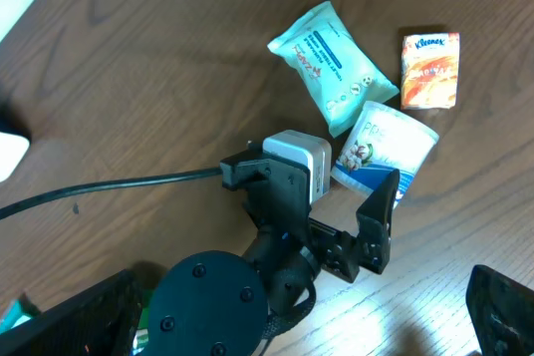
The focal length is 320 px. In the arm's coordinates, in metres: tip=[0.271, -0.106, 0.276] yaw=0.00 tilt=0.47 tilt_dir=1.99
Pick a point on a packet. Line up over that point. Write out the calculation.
Packet: at (345, 81)
Spot straight below the gripper: (350, 207)
Error right in the picture ≈ -0.005 m
Error up in the picture ≈ 0.138 m
Picture right, in the arm's axes = (cos(yaw), sin(yaw)) = (cos(0.00), sin(0.00)) = (1.000, 0.000)
Picture up, in the arm's axes = (-sin(yaw), cos(yaw)) = (0.000, 1.000)
Move = error right * picture right + error up * picture up = -0.005 * (1.000, 0.000) + 0.138 * (0.000, 1.000) = (-0.005, 0.138) m
New position = tip + move = (0.271, -0.106) + (-0.005, 0.138) = (0.266, 0.032) m
Length of the move = sqrt((-0.005)^2 + 0.138^2) = 0.138 m
Lined up already (within 0.02 m)? 0.138 >= 0.02, so no
